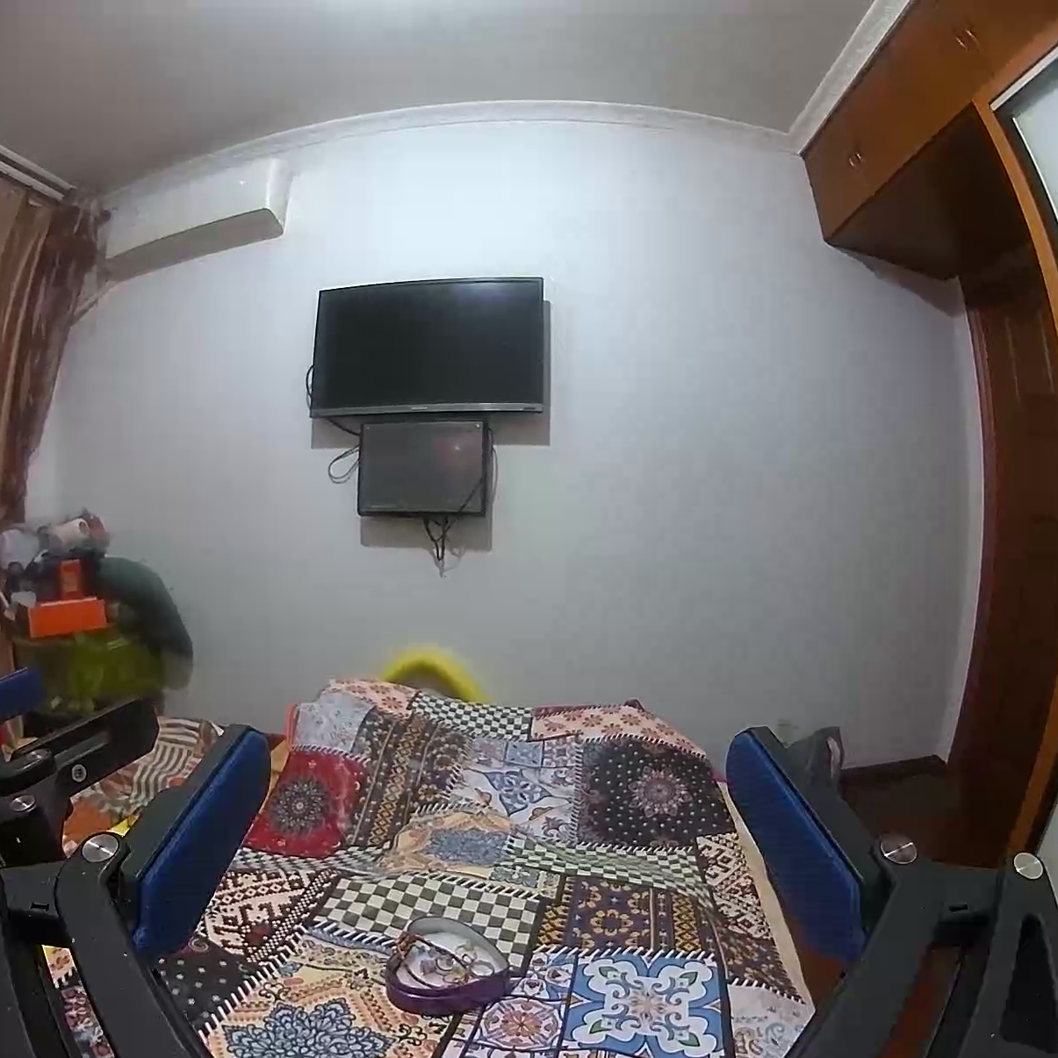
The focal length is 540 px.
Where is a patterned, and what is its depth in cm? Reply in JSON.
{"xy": [507, 723], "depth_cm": 105.1}
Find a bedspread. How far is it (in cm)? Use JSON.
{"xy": [586, 838], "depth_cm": 73.6}
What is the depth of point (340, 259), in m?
1.583
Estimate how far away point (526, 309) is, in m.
1.499
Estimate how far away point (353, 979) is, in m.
0.355
